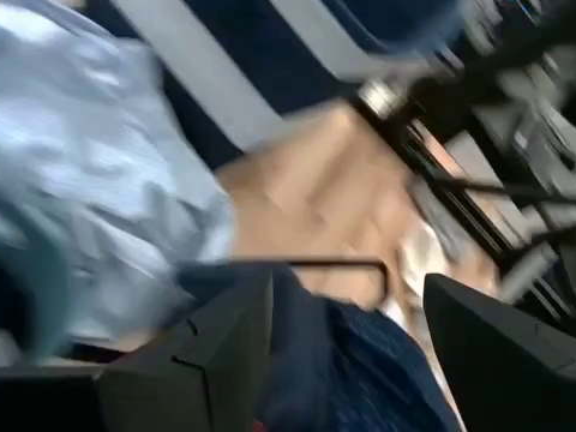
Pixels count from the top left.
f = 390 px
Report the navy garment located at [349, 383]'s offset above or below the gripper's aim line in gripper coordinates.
Down: 8.8in.
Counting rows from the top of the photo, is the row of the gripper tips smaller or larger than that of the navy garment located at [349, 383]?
Smaller.
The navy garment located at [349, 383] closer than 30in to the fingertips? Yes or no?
Yes.
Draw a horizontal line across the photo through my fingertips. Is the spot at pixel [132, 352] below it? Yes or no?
Yes.
